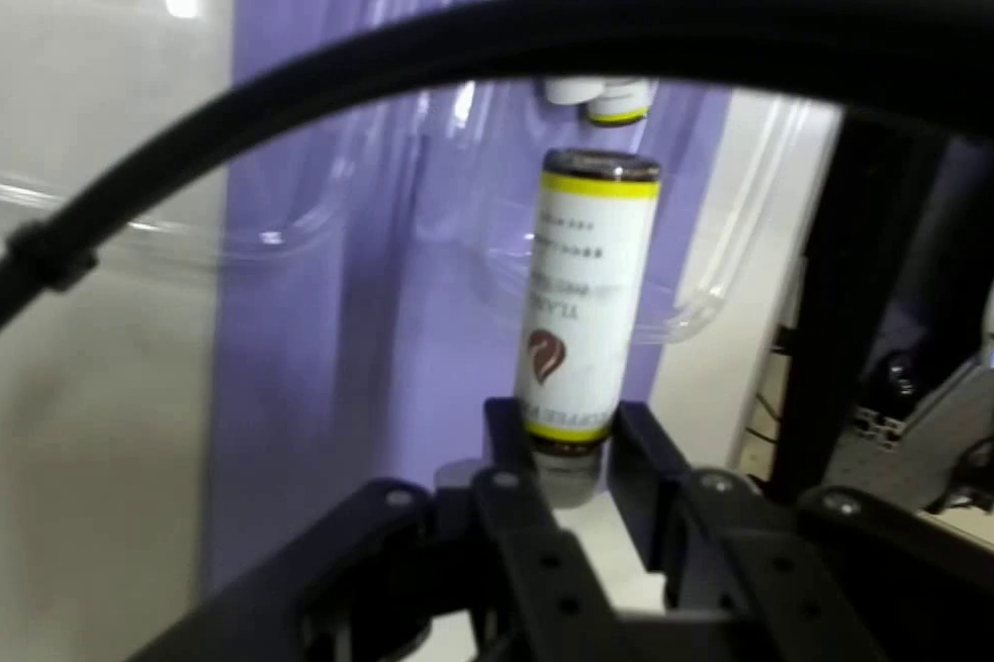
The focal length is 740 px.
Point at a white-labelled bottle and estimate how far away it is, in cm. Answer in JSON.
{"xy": [588, 294], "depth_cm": 15.0}
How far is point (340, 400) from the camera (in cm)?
28.1
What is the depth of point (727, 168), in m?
0.385
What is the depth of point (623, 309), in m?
0.154
